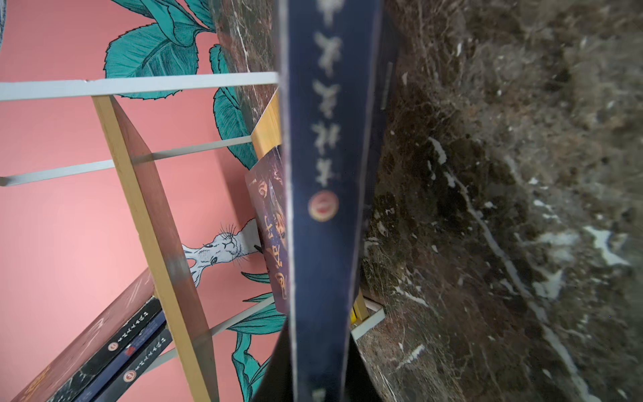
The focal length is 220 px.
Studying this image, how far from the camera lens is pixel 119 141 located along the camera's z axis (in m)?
0.184

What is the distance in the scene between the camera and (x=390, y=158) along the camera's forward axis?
209 mm

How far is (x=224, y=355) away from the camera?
511 mm

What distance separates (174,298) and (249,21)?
41.1cm

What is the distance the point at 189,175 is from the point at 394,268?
1.584ft

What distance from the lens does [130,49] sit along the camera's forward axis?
0.497m

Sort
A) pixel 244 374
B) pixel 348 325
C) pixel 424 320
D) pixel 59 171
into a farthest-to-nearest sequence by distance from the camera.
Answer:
pixel 244 374 > pixel 59 171 > pixel 424 320 > pixel 348 325

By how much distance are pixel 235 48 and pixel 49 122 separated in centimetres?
38.1

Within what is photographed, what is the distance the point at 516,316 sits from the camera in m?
0.154

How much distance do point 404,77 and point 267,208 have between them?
22.3 cm

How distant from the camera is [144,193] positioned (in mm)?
198

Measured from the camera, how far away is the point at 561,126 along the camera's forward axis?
0.365 feet

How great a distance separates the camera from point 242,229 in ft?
1.829

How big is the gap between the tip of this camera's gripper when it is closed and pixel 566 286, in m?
0.145

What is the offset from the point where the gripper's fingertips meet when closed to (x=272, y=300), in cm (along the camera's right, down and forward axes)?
(-8.1, 13.3, 32.4)

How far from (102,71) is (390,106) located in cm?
61.1

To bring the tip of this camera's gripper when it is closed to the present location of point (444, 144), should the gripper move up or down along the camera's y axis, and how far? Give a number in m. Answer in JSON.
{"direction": "up", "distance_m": 0.085}

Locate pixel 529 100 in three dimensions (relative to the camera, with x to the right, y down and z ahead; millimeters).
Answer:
(113, -47, 119)

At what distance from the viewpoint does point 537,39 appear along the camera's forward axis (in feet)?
0.363

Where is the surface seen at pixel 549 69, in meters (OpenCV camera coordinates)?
(0.114, -0.057, 0.110)

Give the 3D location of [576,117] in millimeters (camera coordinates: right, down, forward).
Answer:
(124, -34, 107)

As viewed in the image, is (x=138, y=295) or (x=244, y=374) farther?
(x=244, y=374)

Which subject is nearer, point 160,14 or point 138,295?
point 138,295

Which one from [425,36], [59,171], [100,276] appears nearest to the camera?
[425,36]

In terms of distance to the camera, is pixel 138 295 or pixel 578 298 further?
pixel 138 295

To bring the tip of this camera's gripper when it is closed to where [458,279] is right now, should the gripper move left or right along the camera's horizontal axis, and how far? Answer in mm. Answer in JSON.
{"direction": "right", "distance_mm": 116}

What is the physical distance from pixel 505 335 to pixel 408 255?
8.6 centimetres
